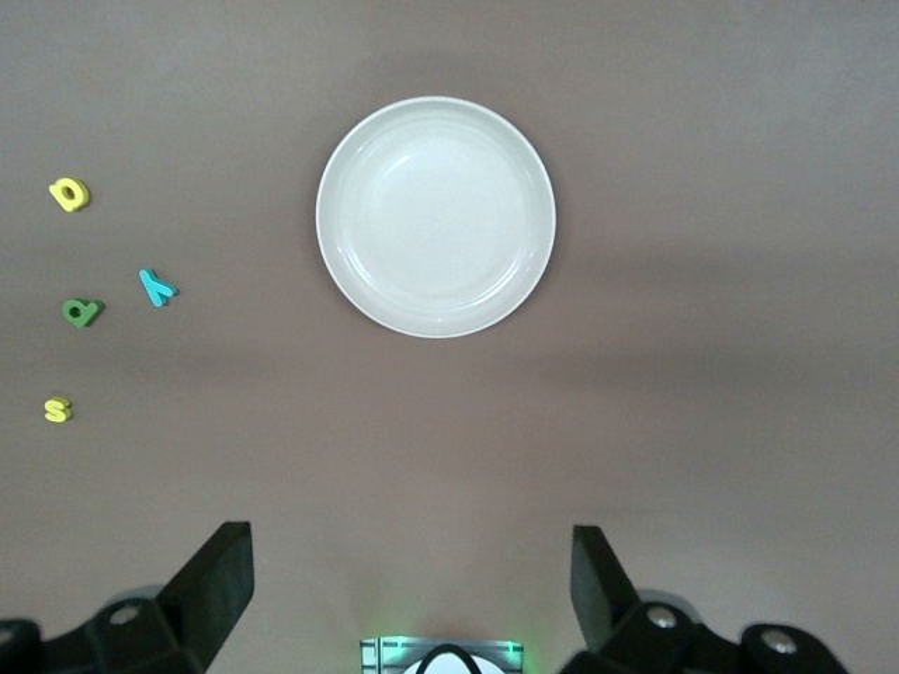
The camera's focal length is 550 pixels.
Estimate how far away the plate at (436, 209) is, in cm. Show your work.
Physical size ≈ 19.9 cm
Edge pixels: (436, 97), (436, 337)
Size in pixels = 337 - 97 = 240 px
Distance from the camera = focal length * physical size / size in pixels = 550 * 19.9 / 240 = 45.6 cm
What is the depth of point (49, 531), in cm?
60.0
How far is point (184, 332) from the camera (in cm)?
51.3
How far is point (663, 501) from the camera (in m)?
0.569
